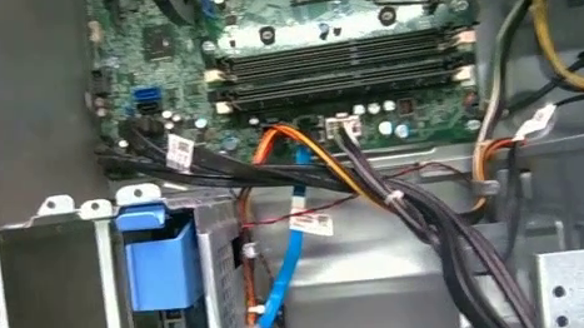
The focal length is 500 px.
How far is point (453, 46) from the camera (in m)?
0.291
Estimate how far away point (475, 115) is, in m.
0.295
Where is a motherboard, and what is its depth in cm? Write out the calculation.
Location: (319, 15)
Edge pixels: (88, 30), (473, 30)
Span in pixels = 473 − 88 = 385 px
Actual span ≈ 24.3 cm
Distance from the camera = focal length × actual span / span in pixels = 500 × 24.3 / 385 = 31.6 cm
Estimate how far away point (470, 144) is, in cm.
30.6
